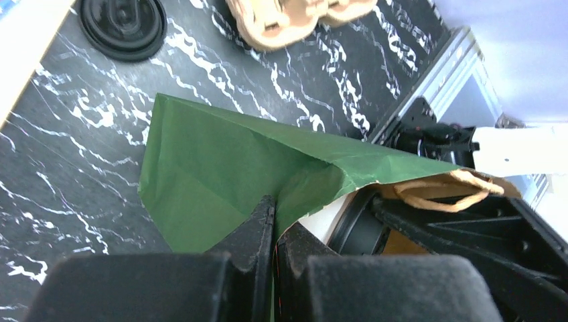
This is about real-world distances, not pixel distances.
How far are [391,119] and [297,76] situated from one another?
20.8 centimetres

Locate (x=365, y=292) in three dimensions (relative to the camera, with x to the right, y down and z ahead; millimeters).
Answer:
(9, 14, 30)

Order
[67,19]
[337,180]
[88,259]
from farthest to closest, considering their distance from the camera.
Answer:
[67,19] → [337,180] → [88,259]

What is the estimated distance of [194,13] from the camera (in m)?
0.363

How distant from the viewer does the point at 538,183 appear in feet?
2.671

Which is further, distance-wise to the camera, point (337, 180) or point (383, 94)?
point (383, 94)

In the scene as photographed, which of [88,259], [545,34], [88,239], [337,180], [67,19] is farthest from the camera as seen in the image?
[545,34]

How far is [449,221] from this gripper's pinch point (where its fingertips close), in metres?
0.109

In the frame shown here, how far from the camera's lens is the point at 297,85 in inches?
17.35

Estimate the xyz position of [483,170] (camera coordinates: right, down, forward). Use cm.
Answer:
(28.7, 0.9, 40.1)

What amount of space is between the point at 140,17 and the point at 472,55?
25.30 inches

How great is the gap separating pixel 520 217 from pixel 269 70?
1.121ft

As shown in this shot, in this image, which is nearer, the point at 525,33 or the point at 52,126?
the point at 52,126

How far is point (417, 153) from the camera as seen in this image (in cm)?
48.4

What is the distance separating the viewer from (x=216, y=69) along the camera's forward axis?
38.4 cm

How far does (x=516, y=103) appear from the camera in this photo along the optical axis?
66.1 cm

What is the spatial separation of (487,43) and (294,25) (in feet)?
1.529

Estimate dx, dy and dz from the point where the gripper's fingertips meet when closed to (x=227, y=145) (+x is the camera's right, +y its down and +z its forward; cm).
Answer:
(-2.7, -2.8, 1.5)

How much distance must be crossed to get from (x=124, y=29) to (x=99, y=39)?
0.092ft

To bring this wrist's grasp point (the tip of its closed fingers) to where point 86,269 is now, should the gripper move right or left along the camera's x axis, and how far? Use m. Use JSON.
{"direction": "left", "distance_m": 0.019}

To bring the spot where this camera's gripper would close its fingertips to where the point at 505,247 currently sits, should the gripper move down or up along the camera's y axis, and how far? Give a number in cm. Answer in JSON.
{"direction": "down", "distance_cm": 2.7}

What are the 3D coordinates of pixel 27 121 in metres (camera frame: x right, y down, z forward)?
(-0.267, -0.045, 0.304)

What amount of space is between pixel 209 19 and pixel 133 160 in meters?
0.203

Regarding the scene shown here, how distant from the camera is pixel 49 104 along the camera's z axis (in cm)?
31.1

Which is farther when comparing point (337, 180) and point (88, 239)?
point (88, 239)

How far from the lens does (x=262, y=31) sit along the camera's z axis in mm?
380

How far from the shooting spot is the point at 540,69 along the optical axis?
565mm
